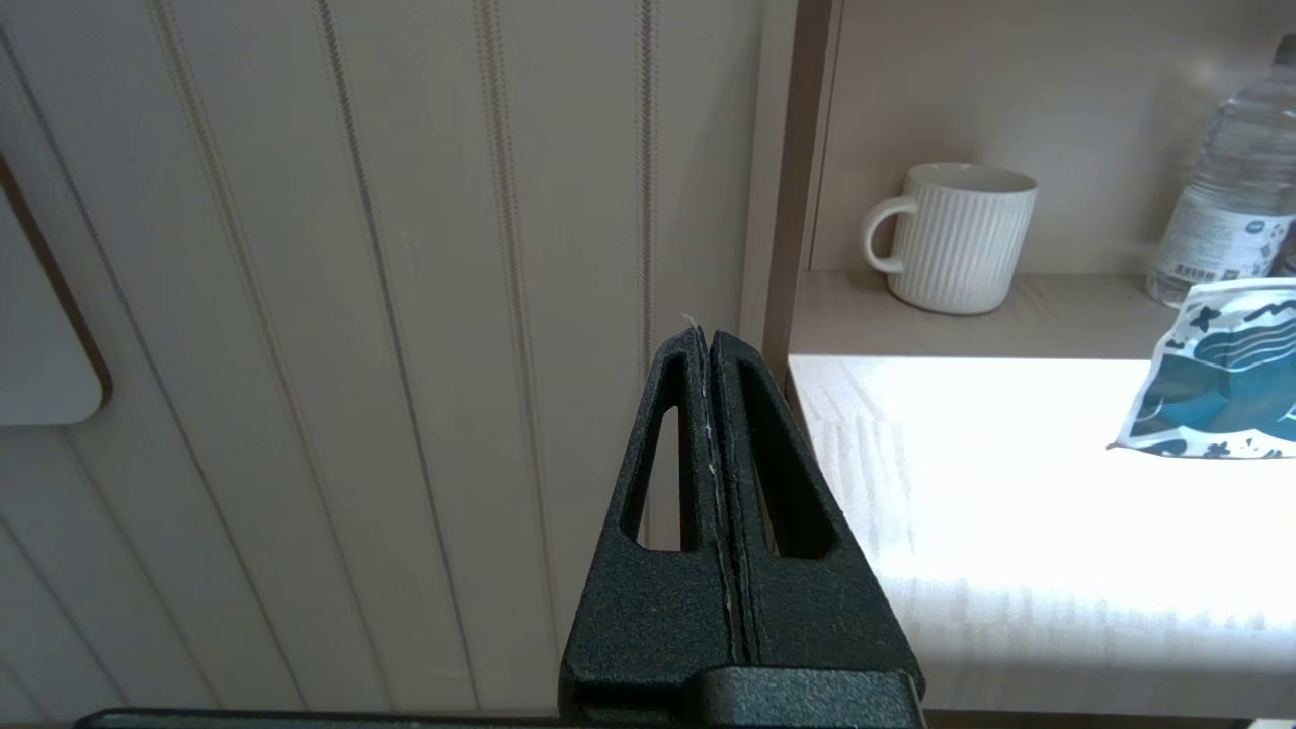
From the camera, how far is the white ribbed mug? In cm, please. The white ribbed mug sits 42.9 centimetres from the camera.
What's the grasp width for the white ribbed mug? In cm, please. To grasp the white ribbed mug, the gripper must open about 10.5 centimetres.
